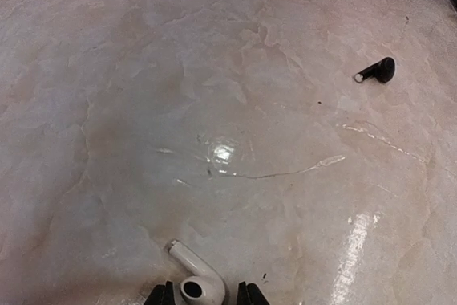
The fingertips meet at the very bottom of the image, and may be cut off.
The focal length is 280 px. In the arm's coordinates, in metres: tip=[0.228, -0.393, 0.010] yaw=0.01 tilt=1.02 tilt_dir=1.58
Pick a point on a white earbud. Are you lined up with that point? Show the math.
White earbud: at (199, 279)
Where the gripper would land if lowered vertically: (204, 295)
Offset right in the image ≈ -0.002 m
Offset up in the image ≈ 0.006 m
Image right, in the arm's axes = (cos(yaw), sin(yaw)) = (cos(0.01), sin(0.01)) = (1.000, 0.010)
Image up, in the arm's axes = (-sin(yaw), cos(yaw)) = (-0.010, 1.000)
Move = offset right × image right + offset up × image up = -0.002 × (1.000, 0.010) + 0.006 × (-0.010, 1.000) = (-0.002, 0.006) m
Goal = tip + move = (0.228, -0.393) + (-0.002, 0.006) = (0.226, -0.387) m
Length of the move = √((-0.002)² + 0.006²) = 0.006 m
Lined up (within 0.02 m)? 0.006 < 0.02, so yes
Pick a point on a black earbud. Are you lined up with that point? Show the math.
Black earbud: at (377, 69)
Where the gripper would land if lowered vertically: (204, 295)
Offset right in the image ≈ 0.116 m
Offset up in the image ≈ 0.120 m
Image right, in the arm's axes = (cos(yaw), sin(yaw)) = (cos(0.01), sin(0.01)) = (1.000, 0.010)
Image up, in the arm's axes = (-sin(yaw), cos(yaw)) = (-0.010, 1.000)
Move = offset right × image right + offset up × image up = 0.116 × (1.000, 0.010) + 0.120 × (-0.010, 1.000) = (0.115, 0.121) m
Goal = tip + move = (0.228, -0.393) + (0.115, 0.121) = (0.343, -0.272) m
Length of the move = √(0.115² + 0.121²) = 0.167 m
Lined up (within 0.02 m)? 0.167 ≥ 0.02, so no
